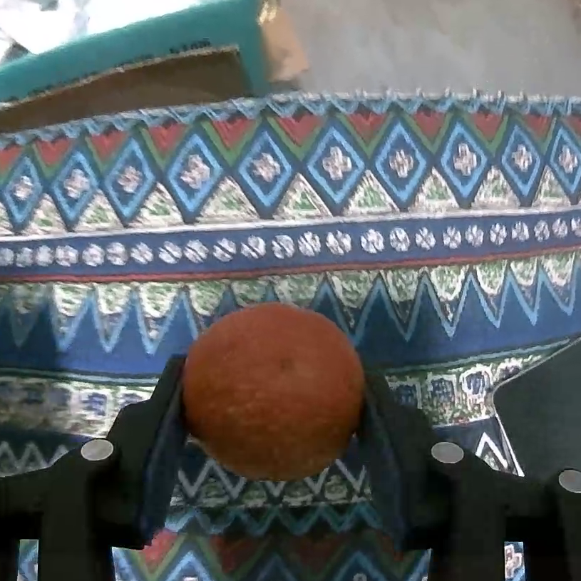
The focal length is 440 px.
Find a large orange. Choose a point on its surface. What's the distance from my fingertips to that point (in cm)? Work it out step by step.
Where the fingertips would meet: at (274, 380), depth ≈ 12.9 cm
Large orange: at (272, 381), depth ≈ 9.1 cm
Forward = object depth − fingertip depth = 9.1 − 12.9 = -3.8 cm
Right of the fingertips ≈ -0.1 cm
Down from the fingertips ≈ -1.0 cm
Straight-line distance = √(forward² + right² + down²) = √((-3.8)² + (-0.1)² + (-1.0)²) = 3.9 cm
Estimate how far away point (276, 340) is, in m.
0.097
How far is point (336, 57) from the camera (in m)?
0.824
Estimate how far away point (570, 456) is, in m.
0.155
